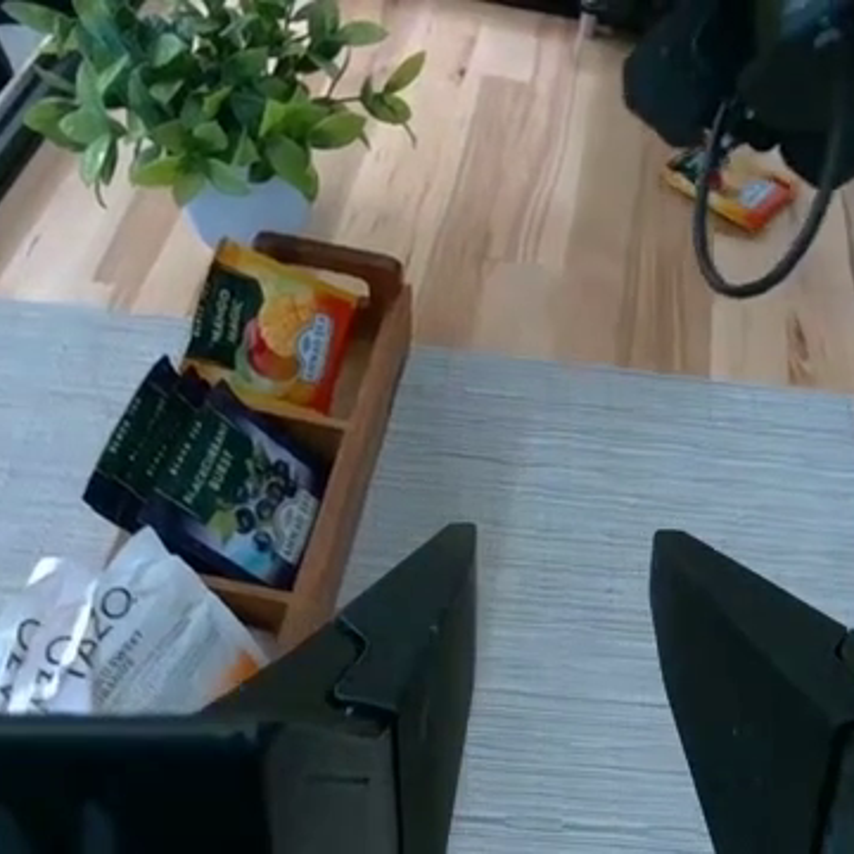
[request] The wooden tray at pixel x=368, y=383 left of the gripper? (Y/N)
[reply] Y
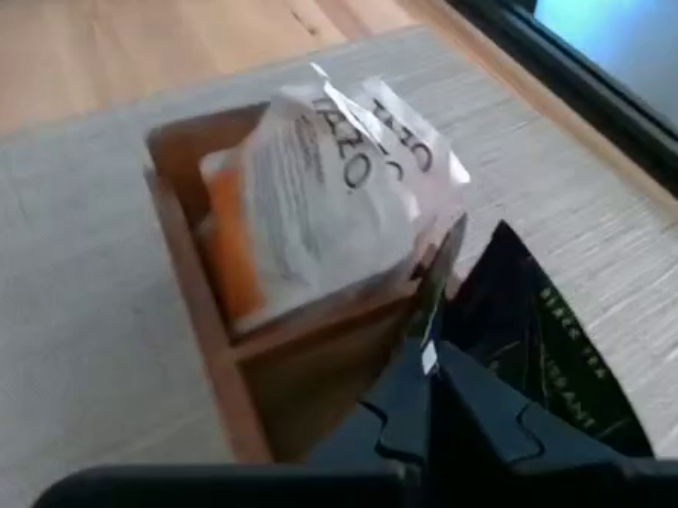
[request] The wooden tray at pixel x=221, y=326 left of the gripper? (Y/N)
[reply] Y
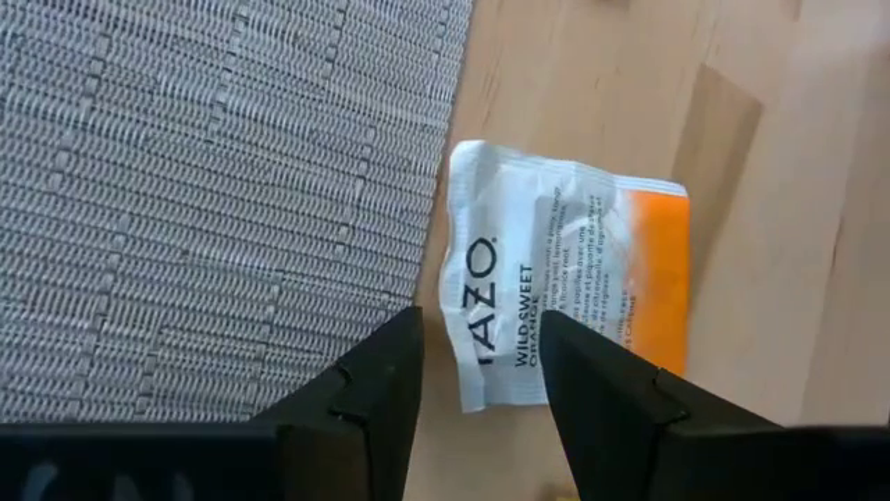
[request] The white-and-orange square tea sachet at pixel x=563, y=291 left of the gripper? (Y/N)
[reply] N
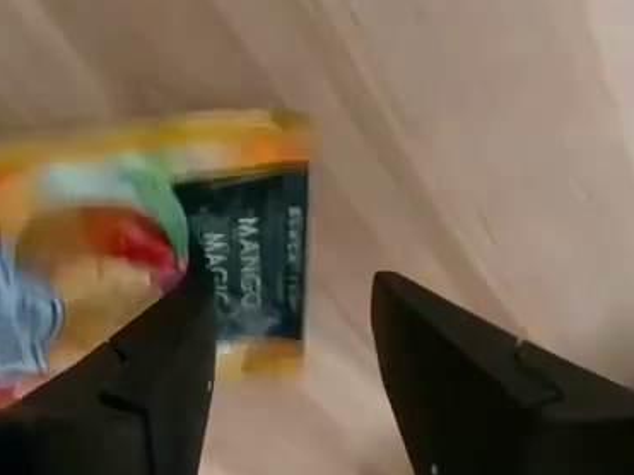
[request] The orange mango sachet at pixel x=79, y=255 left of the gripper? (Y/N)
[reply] Y
